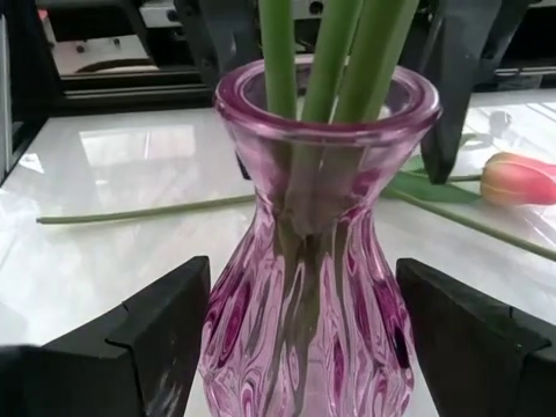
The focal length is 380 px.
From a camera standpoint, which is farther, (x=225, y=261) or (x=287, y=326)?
(x=225, y=261)

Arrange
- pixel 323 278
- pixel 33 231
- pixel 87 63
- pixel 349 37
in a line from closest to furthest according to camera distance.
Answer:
pixel 349 37 → pixel 323 278 → pixel 33 231 → pixel 87 63

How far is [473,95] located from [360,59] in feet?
1.320

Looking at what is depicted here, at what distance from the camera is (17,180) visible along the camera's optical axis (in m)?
0.266

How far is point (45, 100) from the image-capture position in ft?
1.101

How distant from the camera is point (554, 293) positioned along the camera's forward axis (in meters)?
0.198

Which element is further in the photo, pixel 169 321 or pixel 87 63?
pixel 87 63

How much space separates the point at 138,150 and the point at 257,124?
10.25 inches

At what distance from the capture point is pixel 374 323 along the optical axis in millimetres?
95

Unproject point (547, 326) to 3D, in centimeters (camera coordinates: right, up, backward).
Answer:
(4.8, -2.1, -6.7)

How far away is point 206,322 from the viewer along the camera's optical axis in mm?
100

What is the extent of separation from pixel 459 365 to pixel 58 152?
12.57 inches

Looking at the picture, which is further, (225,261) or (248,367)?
(225,261)

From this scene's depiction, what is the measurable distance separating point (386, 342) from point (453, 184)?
19.6 centimetres

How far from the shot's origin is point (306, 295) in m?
0.091

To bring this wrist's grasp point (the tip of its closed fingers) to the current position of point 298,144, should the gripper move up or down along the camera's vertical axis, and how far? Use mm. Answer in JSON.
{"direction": "up", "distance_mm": 31}

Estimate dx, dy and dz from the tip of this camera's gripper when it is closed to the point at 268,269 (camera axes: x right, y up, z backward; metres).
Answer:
(-0.010, 0.004, 0.017)

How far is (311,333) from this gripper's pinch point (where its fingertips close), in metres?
0.021

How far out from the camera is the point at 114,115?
354 millimetres

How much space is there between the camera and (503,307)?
7.4 cm

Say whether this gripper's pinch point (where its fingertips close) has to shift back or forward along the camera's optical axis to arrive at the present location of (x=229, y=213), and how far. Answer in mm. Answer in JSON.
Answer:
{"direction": "forward", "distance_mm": 134}

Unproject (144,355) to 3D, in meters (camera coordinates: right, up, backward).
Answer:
(-0.022, -0.025, -0.062)

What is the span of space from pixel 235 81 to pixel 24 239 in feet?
0.666

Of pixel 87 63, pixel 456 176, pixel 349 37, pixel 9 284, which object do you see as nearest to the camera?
pixel 349 37

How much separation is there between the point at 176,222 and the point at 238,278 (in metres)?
0.148

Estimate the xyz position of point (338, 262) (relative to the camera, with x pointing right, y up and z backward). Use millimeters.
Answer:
(15, -13, -91)

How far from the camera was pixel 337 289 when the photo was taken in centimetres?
9.1
